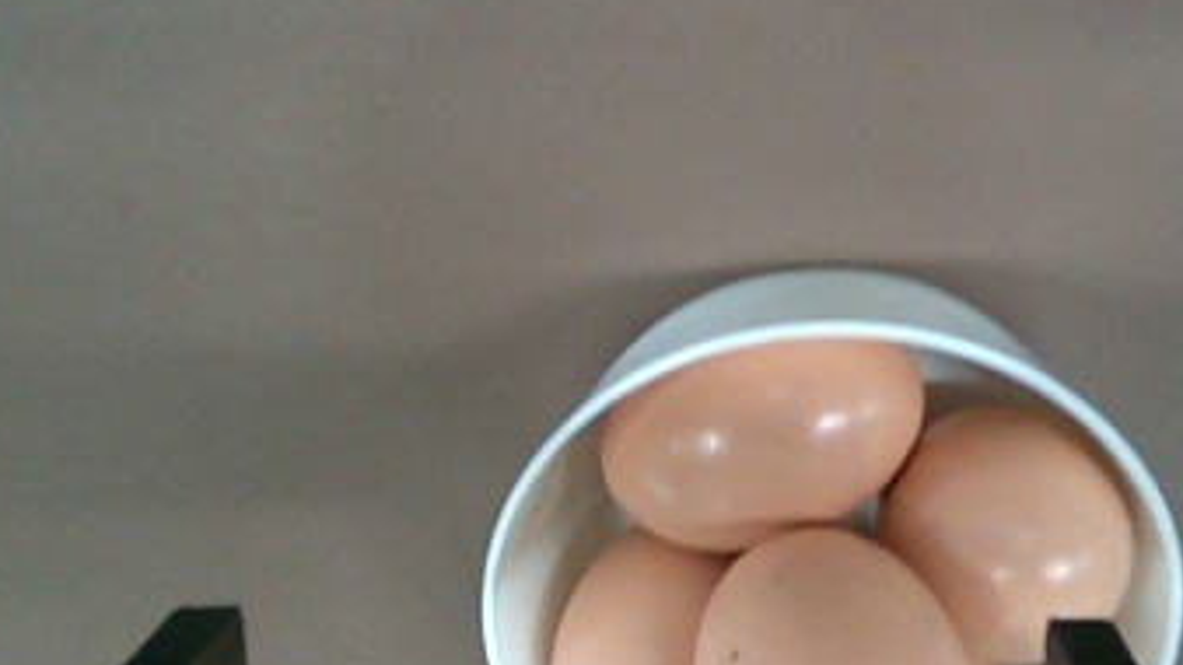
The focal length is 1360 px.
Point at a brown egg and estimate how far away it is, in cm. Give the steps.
Position in the image: (757, 442)
Endpoints: (610, 490), (923, 390)
Apparent size = sqrt((923 - 610)^2 + (490 - 390)^2) = 329 px
True size ≈ 5.6 cm
Distance from the camera = focal length * true size / apparent size = 1360 * 5.6 / 329 = 23.1 cm
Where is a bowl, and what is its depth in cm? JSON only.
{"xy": [554, 523], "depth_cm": 24.5}
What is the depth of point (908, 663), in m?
0.207
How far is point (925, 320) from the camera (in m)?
0.225
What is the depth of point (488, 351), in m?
0.261
